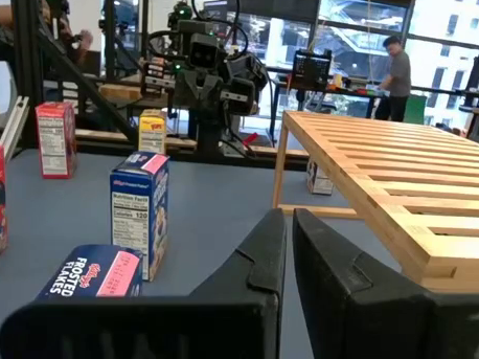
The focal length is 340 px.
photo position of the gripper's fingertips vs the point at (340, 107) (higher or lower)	lower
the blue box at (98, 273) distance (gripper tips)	12.3 cm
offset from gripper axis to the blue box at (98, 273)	left: 9.5 cm / down: 5.8 cm
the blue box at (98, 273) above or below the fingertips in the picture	below
